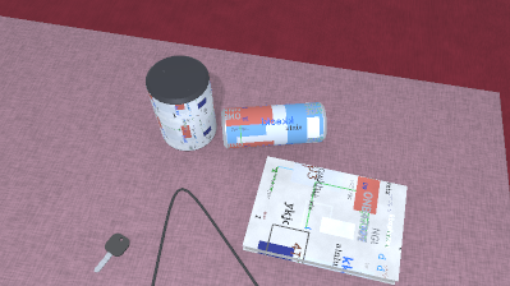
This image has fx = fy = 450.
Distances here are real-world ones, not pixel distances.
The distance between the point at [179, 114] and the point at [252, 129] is 3.7 in.
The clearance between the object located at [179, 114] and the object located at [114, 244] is 5.1 in.
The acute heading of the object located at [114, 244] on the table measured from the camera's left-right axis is 58°.
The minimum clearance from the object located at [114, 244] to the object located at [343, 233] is 5.3 in.
